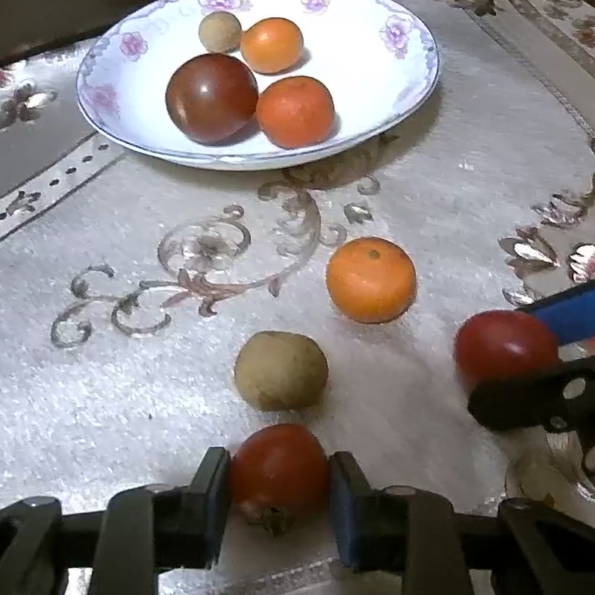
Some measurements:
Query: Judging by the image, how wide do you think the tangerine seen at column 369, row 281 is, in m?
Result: 0.032 m
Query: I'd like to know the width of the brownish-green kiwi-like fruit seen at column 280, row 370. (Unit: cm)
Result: 3.0 cm
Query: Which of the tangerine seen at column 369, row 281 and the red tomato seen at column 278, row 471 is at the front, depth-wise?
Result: the red tomato
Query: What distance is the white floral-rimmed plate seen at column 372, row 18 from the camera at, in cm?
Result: 27.5 cm
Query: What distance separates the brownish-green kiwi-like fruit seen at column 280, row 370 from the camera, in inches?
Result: 6.7 in
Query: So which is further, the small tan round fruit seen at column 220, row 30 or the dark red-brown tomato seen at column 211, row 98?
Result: the small tan round fruit
